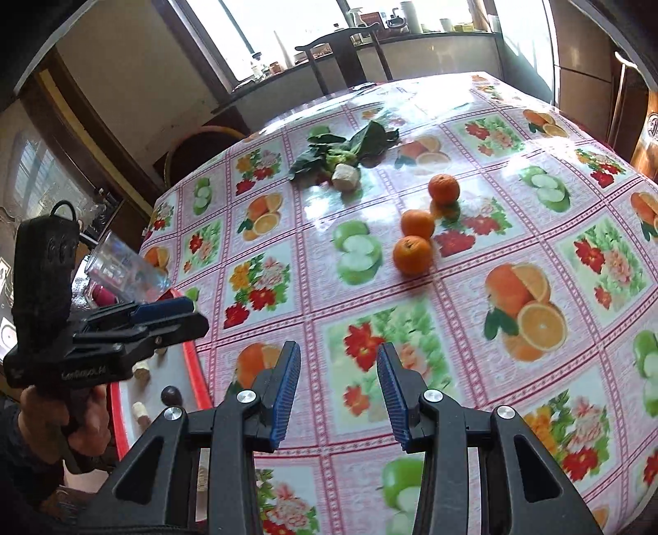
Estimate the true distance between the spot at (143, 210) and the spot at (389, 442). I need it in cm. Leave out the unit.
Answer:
185.2
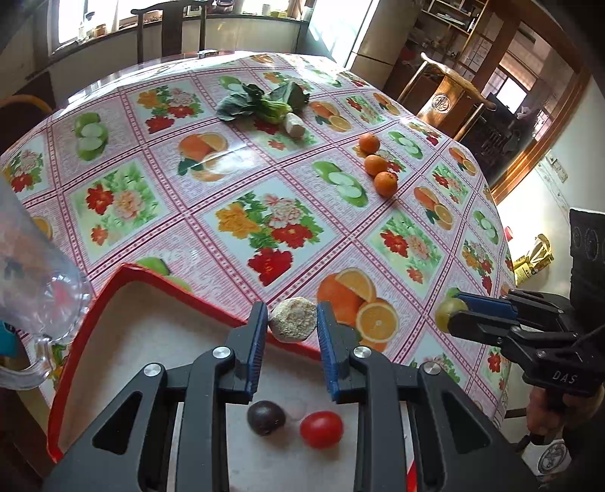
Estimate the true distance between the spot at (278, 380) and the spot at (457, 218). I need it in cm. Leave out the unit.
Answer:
39.2
